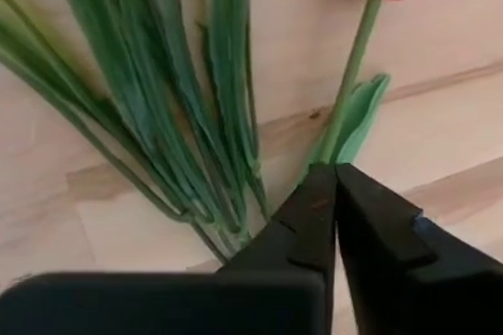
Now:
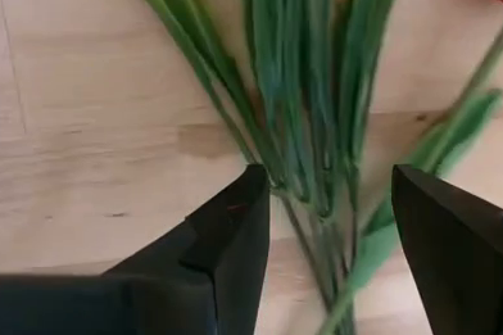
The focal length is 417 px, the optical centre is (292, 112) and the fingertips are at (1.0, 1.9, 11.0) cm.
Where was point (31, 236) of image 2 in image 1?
out of view
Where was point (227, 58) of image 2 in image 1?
[98, 98]
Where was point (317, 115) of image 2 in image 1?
[202, 137]
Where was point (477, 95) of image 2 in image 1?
[360, 84]
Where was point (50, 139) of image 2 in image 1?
out of view
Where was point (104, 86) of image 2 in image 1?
out of view
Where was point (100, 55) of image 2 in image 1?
out of view
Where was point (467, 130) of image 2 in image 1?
[362, 118]
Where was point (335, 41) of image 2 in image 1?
[205, 63]
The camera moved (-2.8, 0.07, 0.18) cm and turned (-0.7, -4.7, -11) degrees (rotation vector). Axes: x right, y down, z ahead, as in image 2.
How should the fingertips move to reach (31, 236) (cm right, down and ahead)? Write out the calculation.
Same point in image 1: out of view, so can't triangulate
Depth ≈ 14.6 cm
Right of the camera ≈ -9.3 cm
Down from the camera ≈ 4.4 cm
From the fingertips = (right, down, depth) - fingertips = (-9.3, 4.4, 14.6) - (1.0, 1.9, 11.0) = (-10.3, 2.5, 3.6) cm
Between the fingers? no
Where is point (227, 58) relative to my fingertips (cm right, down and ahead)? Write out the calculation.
Same point in image 1: (98, 98)
Lens distortion: small
Without the rotation = (98, 98) rotated by (0.7, 4.7, 11) degrees = (144, 61)
Disparity in x = 144 - 227 = -83 px
Pixels from centre = 144 - 292 = -148 px
Depth = (focal length × move right - pixels from centre × move ahead) / disparity = (417 × (-2.8) - (-148) × 0.18) / (-83) = (-1167.6 - (-26.64)) / (-83) = -1140.96 / (-83) = 13.7 cm
Right of the camera = (x - centre x) × depth / focal length = (227 - 292) × 13.7 / 417 = -2.1 cm
Down from the camera = (y - centre y) × depth / focal length = (58 - 112) × 13.7 / 417 = -1.8 cm
From the fingertips = (right, down, depth) - fingertips = (-2.1, -1.8, 13.7) - (1.0, 1.9, 11.0) = (-3.1, -3.7, 2.7) cm
Between the fingers? no
